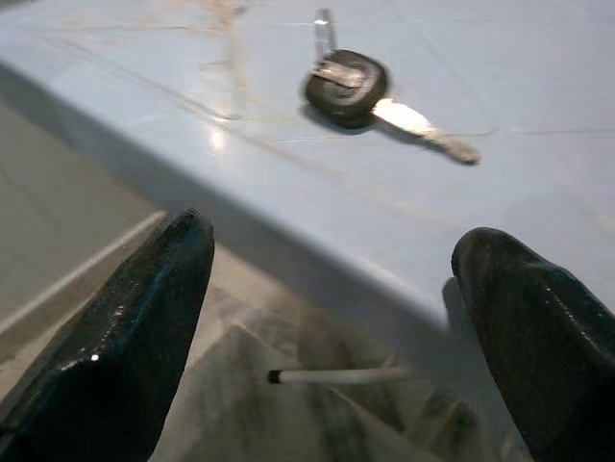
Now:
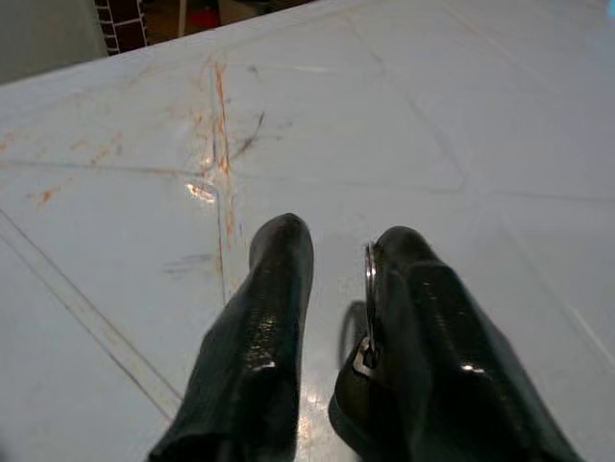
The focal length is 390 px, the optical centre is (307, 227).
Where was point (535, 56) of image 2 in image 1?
out of view
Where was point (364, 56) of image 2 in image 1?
out of view
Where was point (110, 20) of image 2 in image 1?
out of view
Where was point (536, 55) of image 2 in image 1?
out of view
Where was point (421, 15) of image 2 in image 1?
out of view
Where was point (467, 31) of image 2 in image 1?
out of view
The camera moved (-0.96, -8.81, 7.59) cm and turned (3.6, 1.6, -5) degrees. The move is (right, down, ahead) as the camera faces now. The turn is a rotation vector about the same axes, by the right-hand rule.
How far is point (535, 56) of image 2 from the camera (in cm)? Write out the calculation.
In image 1: out of view, so can't triangulate
Depth by eye ≈ 31.2 cm
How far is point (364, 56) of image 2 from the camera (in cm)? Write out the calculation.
In image 1: out of view, so can't triangulate
Depth by eye ≈ 27.2 cm
